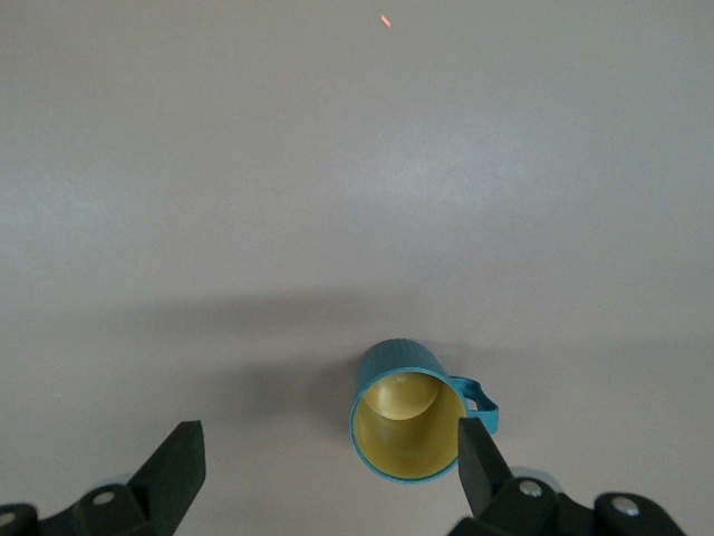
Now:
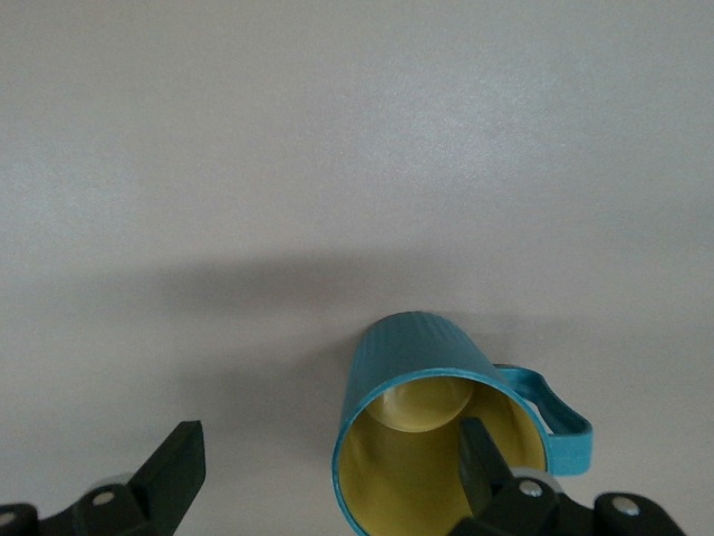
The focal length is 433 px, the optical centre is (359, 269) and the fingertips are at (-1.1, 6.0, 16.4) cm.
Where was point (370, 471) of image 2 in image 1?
[374, 442]
